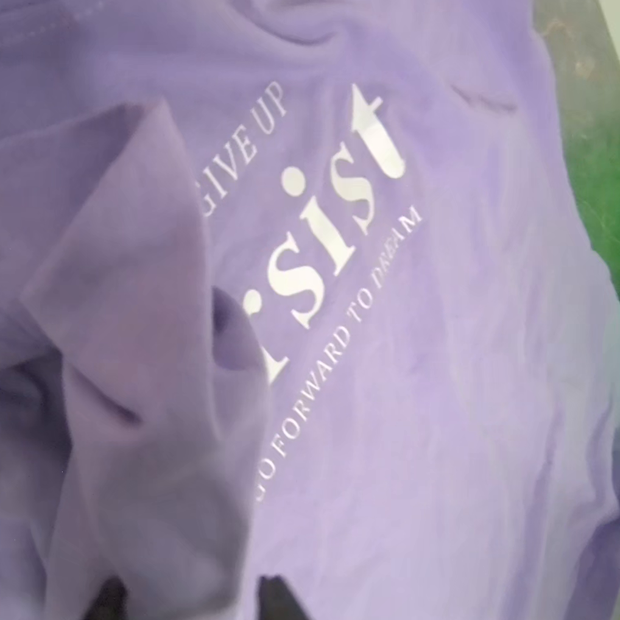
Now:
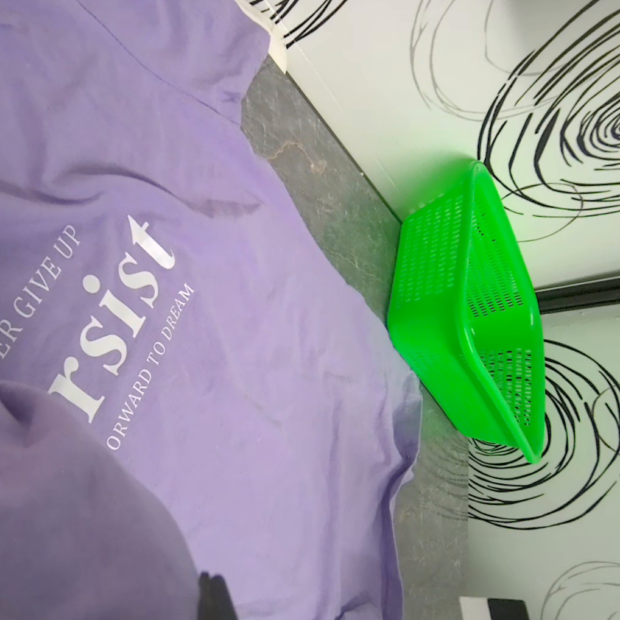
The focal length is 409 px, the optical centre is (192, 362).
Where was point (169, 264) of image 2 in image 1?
[396, 171]
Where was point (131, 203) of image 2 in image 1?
[361, 64]
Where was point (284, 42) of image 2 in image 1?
out of view
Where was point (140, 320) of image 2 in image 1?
[347, 251]
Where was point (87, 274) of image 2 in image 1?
[289, 166]
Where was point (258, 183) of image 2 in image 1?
[516, 72]
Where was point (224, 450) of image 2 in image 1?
[421, 459]
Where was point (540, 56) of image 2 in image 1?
out of view
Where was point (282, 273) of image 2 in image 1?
[522, 216]
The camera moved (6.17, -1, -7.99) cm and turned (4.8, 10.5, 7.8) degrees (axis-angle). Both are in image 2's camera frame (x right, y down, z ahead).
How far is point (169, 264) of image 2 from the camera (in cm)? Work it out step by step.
Same point in image 1: (396, 171)
Lens distortion: small, but non-square pixels can throw off triangulation
Depth by eye ~ 28.8 cm
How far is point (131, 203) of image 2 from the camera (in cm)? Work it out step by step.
Same point in image 1: (361, 64)
Lens distortion: small, but non-square pixels can throw off triangulation
Depth by eye ~ 27.0 cm
